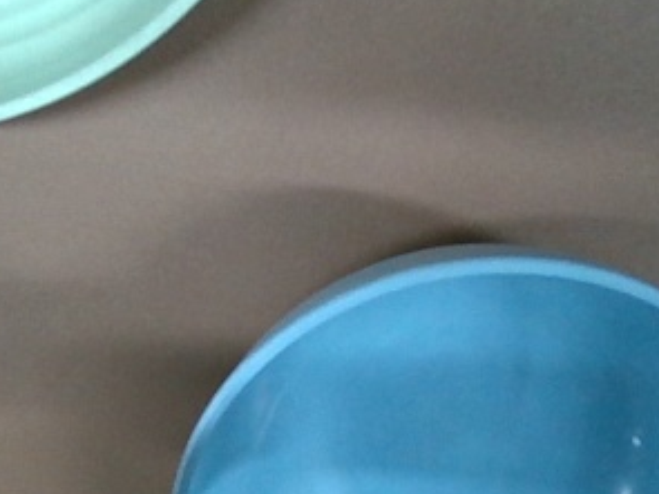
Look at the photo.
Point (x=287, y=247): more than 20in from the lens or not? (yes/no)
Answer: No.
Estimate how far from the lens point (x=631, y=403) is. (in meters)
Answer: 0.216m.
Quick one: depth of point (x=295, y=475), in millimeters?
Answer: 227mm.
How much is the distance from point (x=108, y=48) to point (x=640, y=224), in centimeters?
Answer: 13.4cm.
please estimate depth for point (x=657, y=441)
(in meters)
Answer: 0.214m.
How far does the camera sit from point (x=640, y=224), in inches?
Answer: 8.6in.
